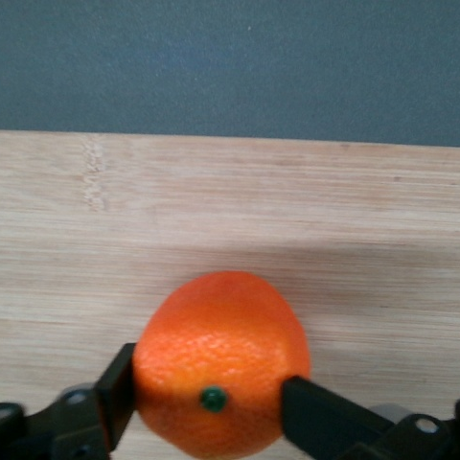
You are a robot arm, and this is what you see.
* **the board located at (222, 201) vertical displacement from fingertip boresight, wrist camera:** Up 7.6 cm
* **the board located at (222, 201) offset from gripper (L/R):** Right 0.1 cm
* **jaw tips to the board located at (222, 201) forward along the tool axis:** 0.8 cm
